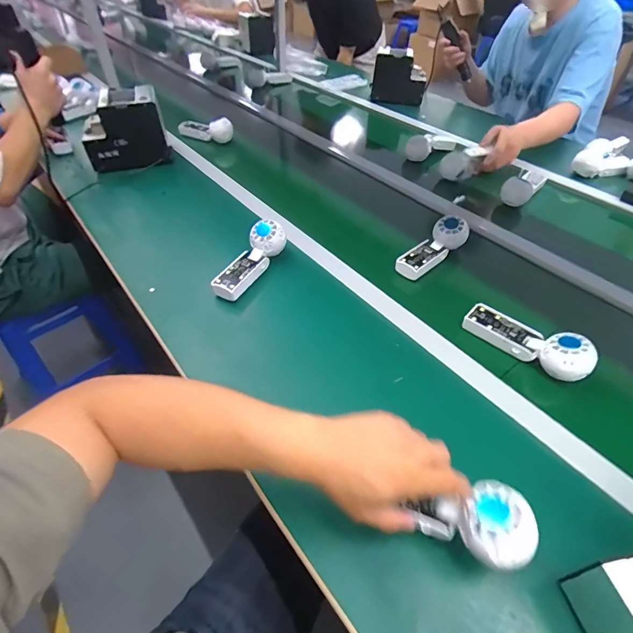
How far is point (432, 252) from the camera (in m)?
0.679
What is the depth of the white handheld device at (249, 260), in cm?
65.7
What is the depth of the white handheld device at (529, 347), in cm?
55.1
